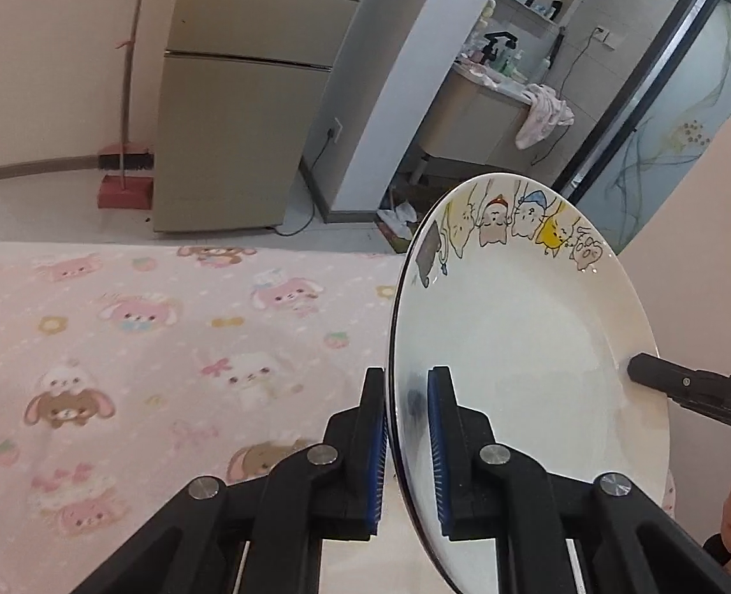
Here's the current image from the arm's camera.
Checking: how far is the spot at pixel (344,573) from my camera right now?
=> 26.6 cm
Compare the depth of the spot at pixel (504,290) and the spot at pixel (125,319). Which is farther?
=> the spot at pixel (125,319)
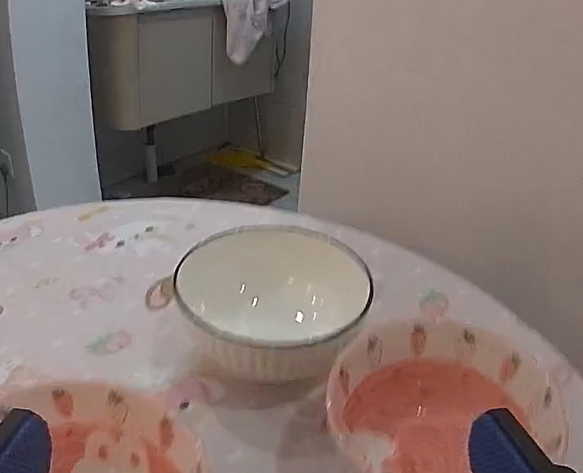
Checking: how far is the spot at pixel (490,282) from my camera right now?
=> 53.0 cm
Compare the depth of the spot at pixel (237,371) and the spot at pixel (47,338). Which is farther?
=> the spot at pixel (47,338)
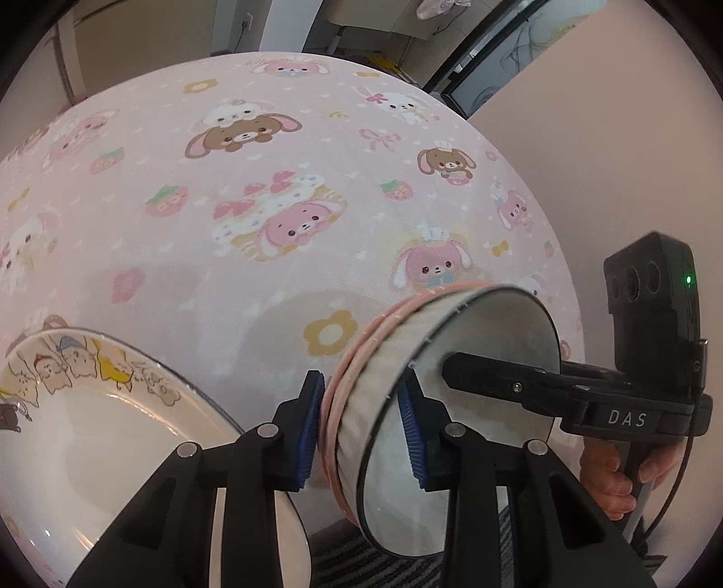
Checking: how far is the spot at pixel (323,300) from my camera right now?
=> 17.3 cm
Compare the depth of the spot at pixel (299,468) and the spot at pixel (435,104). Which is farther?
=> the spot at pixel (435,104)
